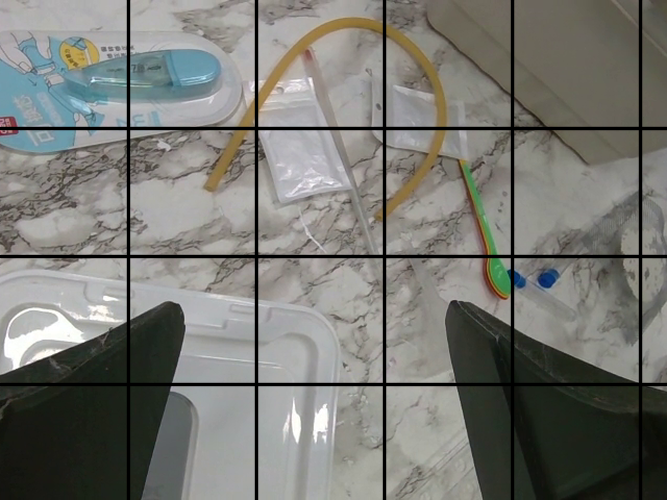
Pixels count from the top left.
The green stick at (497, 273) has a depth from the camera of 38 centimetres.
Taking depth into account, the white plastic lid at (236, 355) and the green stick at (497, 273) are 23 centimetres apart.
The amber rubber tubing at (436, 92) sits 40 centimetres from the camera.
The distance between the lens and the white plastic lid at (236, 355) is 28 centimetres.
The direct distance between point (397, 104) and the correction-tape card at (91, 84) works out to 23 centimetres.
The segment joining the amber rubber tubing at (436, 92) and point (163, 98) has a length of 23 centimetres.
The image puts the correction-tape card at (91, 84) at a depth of 28 centimetres.
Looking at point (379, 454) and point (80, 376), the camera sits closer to point (80, 376).
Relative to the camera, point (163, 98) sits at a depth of 31 centimetres.
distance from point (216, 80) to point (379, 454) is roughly 29 centimetres
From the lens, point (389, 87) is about 38 centimetres away.
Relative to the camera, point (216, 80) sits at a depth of 32 centimetres.
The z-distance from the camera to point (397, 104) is 38 centimetres.
